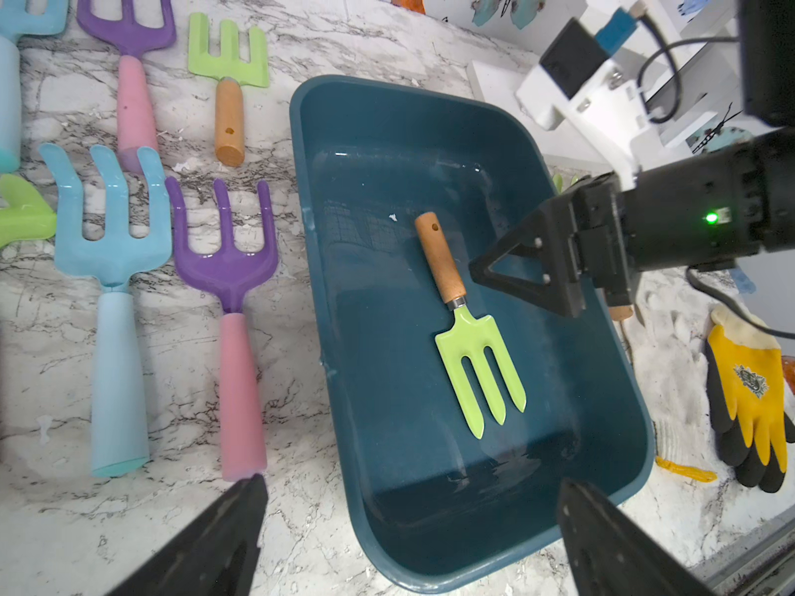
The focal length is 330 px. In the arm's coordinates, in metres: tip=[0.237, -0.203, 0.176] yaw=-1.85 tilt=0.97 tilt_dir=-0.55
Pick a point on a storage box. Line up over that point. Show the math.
Storage box: pixel (321, 289)
Where the gripper would land: (345, 486)
Gap right in the image ≈ -0.024 m
Gap up in the image ≈ 0.101 m
Image right, in the arm's axes = (cos(yaw), sin(yaw)) = (cos(-1.85), sin(-1.85)) = (-0.276, -0.961)
Image up, in the arm's axes = (-sin(yaw), cos(yaw)) = (0.961, -0.276)
Move = gap right · image right + gap up · image up = -0.024 · (-0.276, -0.961) + 0.101 · (0.961, -0.276) = (0.104, -0.005) m
New position = tip + move = (0.237, -0.203) + (0.104, -0.005) = (0.341, -0.208) m
Length of the move = √(0.104² + (-0.005)²) = 0.104 m
Lined up before the move (within 0.02 m)? 0.104 ≥ 0.02, so no
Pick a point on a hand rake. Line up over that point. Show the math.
Hand rake: pixel (465, 330)
Where the gripper would land: (345, 486)
Gap right in the image ≈ 0.115 m
Gap up in the image ≈ 0.118 m
Image right, in the arm's axes = (cos(yaw), sin(yaw)) = (cos(-1.85), sin(-1.85)) = (-0.276, -0.961)
Image up, in the arm's axes = (-sin(yaw), cos(yaw)) = (0.961, -0.276)
Move = gap right · image right + gap up · image up = 0.115 · (-0.276, -0.961) + 0.118 · (0.961, -0.276) = (0.082, -0.143) m
New position = tip + move = (0.237, -0.203) + (0.082, -0.143) = (0.319, -0.346) m
Length of the move = √(0.082² + (-0.143)²) = 0.165 m
Lined up before the move (within 0.02 m)? 0.165 ≥ 0.02, so no
